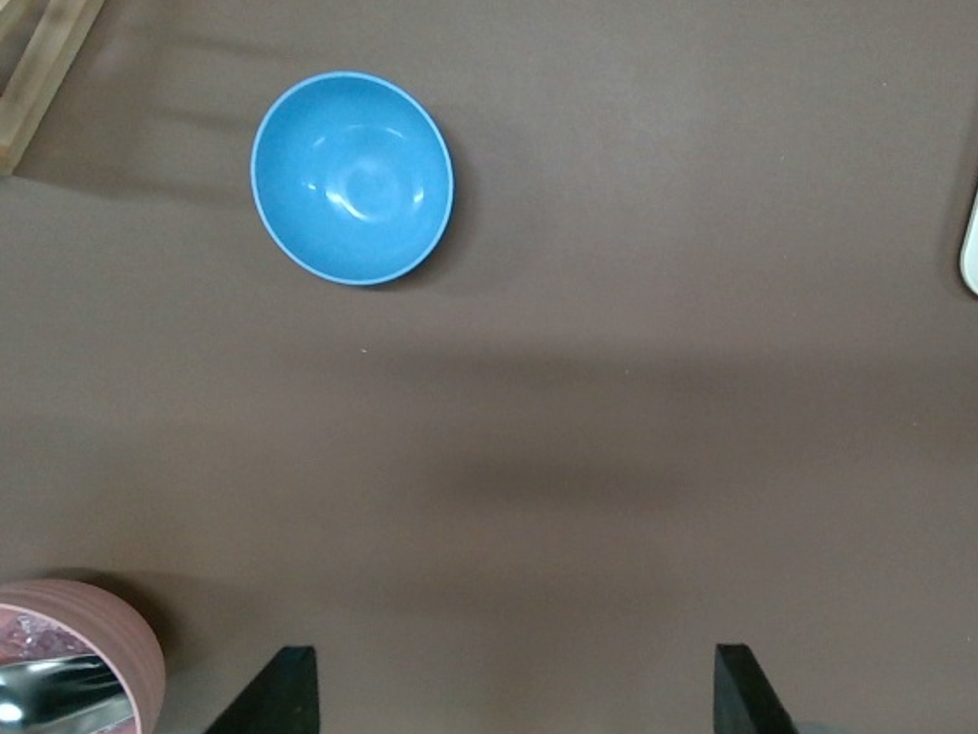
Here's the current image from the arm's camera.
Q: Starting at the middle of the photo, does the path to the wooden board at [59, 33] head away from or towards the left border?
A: Towards
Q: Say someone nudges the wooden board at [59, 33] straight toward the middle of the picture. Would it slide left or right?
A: Right
